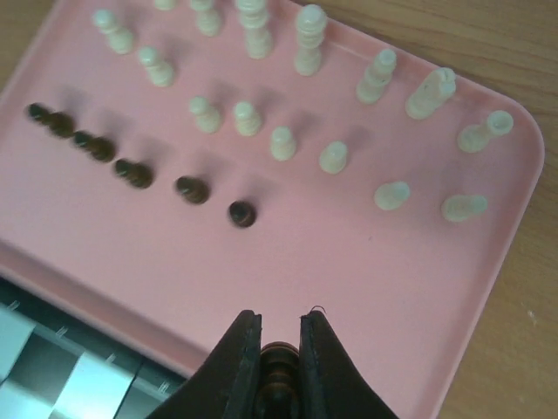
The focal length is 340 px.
Looking at this photo, what's the depth of the spot at pixel (228, 151) (inches)? Reply in plain English.
=> 8.3 inches, roughly.
Give me the depth of the spot at pixel (319, 209). (Unit: inches) Reply in plain English.
=> About 8.0 inches.
More than 4 inches between the camera and the spot at pixel (132, 268)? Yes or no?
=> Yes.
